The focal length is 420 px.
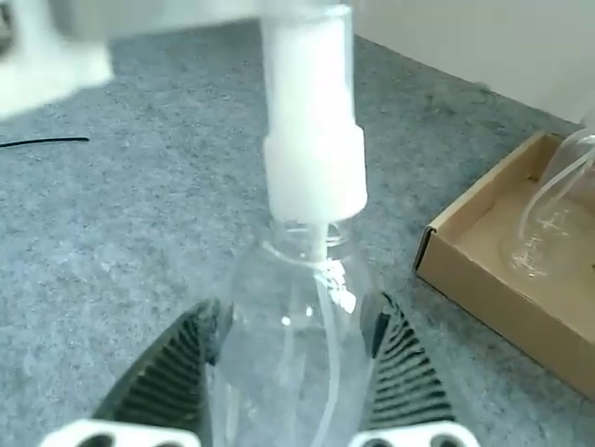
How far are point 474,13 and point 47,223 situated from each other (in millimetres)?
418

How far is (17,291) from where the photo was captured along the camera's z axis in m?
0.246

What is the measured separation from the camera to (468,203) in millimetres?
256

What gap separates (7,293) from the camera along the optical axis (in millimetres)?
245

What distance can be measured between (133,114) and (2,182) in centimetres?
12.0

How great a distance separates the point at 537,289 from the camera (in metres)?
0.259

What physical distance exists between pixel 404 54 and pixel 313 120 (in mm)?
454

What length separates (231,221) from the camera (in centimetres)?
29.3

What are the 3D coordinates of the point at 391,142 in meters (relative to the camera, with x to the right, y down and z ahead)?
(0.073, -0.071, 0.367)

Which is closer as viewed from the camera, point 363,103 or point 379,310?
point 379,310

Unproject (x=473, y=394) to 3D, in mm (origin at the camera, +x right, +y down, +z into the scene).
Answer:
(84, 87, 214)

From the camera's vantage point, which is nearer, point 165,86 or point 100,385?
point 100,385

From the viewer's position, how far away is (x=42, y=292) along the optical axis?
0.247m

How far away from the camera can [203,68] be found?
0.447 meters

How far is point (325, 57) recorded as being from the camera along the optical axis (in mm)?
82

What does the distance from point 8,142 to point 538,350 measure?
1.352 ft

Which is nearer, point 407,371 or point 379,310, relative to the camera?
point 407,371

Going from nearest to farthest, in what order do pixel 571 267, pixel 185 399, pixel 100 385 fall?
1. pixel 185 399
2. pixel 100 385
3. pixel 571 267

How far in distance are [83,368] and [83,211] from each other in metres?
0.121

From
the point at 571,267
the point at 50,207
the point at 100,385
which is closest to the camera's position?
the point at 100,385

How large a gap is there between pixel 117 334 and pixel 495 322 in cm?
20.7

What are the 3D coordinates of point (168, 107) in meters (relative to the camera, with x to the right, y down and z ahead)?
(-0.130, -0.108, 0.393)

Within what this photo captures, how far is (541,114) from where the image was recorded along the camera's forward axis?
1.339 ft
